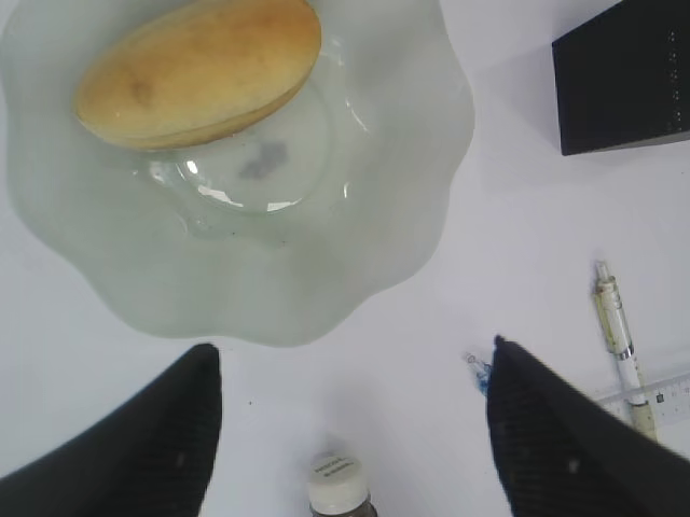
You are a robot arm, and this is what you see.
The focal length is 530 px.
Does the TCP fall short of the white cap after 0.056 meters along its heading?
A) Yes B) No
A
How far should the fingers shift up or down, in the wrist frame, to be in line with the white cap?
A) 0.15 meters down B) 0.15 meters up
A
